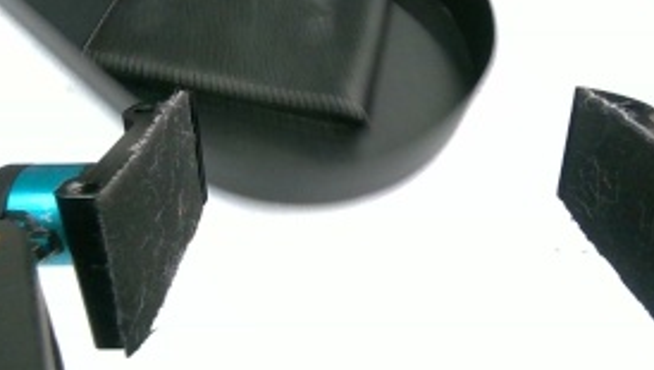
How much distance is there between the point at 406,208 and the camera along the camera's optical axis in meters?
0.19

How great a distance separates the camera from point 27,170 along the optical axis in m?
0.09

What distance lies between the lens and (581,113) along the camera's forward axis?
4.14 inches

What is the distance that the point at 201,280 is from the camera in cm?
17.4

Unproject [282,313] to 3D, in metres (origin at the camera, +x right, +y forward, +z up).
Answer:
(-0.014, 0.171, -0.041)

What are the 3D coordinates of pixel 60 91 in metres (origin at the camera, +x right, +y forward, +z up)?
(-0.105, 0.204, 0.037)

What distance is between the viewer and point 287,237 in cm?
18.4

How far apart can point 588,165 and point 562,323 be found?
9.4 cm

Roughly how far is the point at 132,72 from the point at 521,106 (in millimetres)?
160

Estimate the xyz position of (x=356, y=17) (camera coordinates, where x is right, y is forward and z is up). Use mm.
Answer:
(13, 213, 70)

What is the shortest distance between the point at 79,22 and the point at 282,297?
147 millimetres

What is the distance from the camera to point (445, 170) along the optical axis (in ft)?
0.67

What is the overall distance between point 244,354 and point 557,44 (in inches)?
7.79

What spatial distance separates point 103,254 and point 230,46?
5.64 inches

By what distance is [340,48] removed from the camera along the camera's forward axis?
0.668 feet

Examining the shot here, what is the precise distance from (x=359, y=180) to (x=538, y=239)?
73 millimetres

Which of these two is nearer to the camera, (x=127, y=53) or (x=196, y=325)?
(x=196, y=325)

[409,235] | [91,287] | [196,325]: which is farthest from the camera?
[409,235]

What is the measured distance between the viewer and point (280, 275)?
177 mm

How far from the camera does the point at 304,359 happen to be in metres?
0.17

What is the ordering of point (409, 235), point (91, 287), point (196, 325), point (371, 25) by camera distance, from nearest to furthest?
point (91, 287) → point (196, 325) → point (409, 235) → point (371, 25)

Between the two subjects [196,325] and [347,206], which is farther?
[347,206]

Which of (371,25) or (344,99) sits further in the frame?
(371,25)
